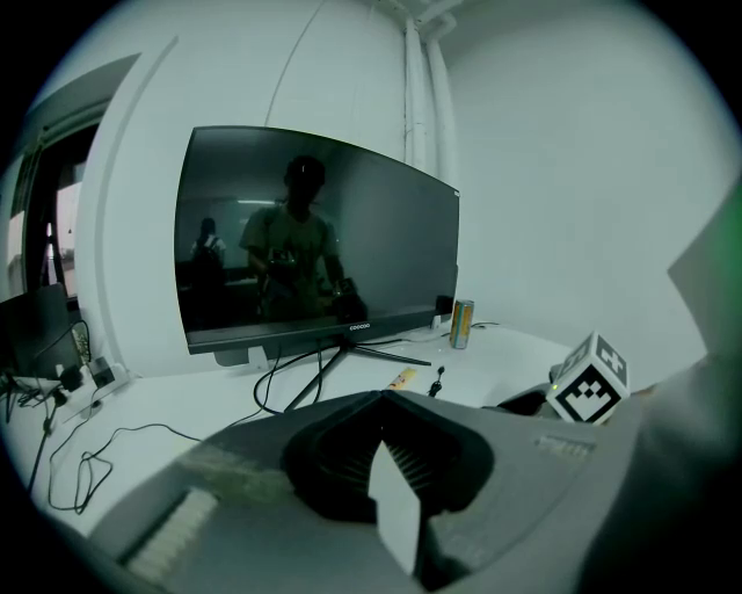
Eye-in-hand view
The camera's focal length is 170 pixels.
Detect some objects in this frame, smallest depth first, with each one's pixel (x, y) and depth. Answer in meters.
- black curved monitor: [288, 243]; 0.249 m
- drink can: [464, 310]; 0.448 m

